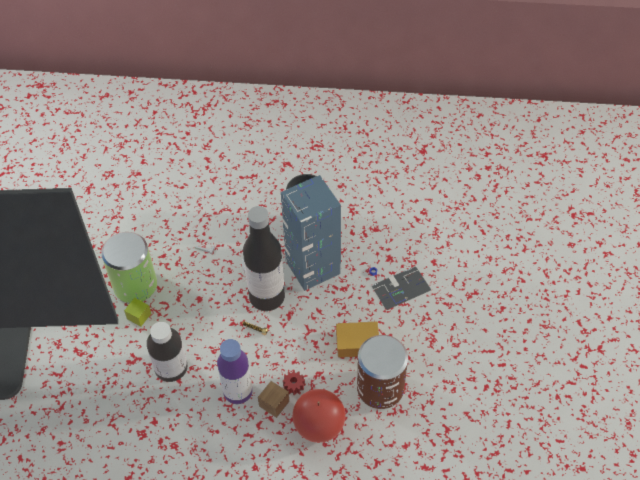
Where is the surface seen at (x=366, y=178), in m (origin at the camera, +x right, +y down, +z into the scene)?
(0.084, -0.111, 1.803)

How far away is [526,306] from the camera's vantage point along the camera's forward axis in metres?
1.647

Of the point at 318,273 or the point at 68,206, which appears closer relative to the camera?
the point at 68,206

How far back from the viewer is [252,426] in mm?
1532

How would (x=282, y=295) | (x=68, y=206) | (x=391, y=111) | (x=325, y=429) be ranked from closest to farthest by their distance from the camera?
1. (x=68, y=206)
2. (x=325, y=429)
3. (x=282, y=295)
4. (x=391, y=111)

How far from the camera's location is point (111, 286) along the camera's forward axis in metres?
1.680

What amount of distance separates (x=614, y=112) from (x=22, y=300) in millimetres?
1125

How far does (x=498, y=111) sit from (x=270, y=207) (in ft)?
1.573

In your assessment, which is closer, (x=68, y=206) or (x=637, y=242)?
(x=68, y=206)

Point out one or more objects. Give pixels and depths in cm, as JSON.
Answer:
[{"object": "can", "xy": [381, 371], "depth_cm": 146.0}, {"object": "box", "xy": [312, 232], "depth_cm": 154.4}]

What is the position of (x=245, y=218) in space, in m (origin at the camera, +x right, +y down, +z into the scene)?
(-0.131, -0.038, 1.756)

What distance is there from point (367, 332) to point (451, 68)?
58.6 centimetres

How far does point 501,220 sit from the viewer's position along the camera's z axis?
1746 mm

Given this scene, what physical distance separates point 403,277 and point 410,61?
0.451 metres

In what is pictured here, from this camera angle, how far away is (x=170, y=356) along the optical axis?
1.513 metres

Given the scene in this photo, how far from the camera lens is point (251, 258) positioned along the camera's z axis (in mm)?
1532

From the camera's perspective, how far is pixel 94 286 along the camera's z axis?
1449 millimetres

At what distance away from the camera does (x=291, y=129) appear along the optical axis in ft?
6.141
